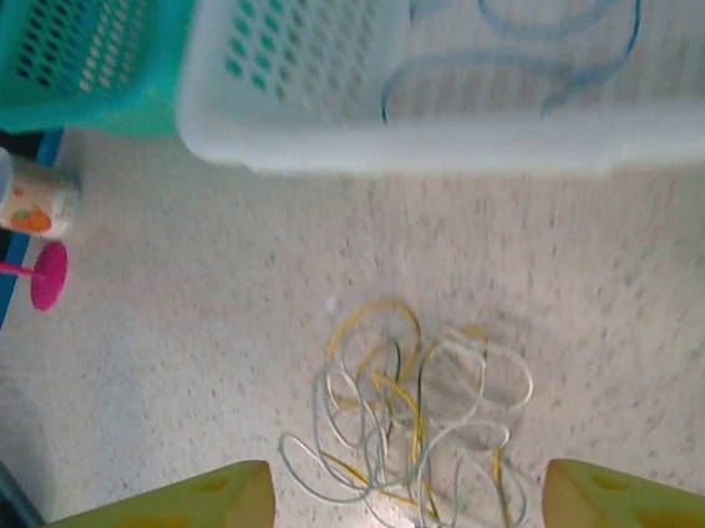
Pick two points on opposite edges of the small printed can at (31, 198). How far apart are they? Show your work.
Actual span ≈ 6.7 cm
Edges: (21, 230), (42, 165)
Span in the image = √((42 - 21)² + (230 - 165)²) = 68 px
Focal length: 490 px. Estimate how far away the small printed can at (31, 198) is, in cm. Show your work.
Distance from the camera = focal length × actual span / span in the image = 490 × 6.7 / 68 = 48.3 cm
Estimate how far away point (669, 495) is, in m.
0.074
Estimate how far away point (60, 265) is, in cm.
49.1
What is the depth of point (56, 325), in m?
0.481
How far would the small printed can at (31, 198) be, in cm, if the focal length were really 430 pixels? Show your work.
Distance from the camera = focal length × actual span / span in the image = 430 × 6.7 / 68 = 42.4 cm
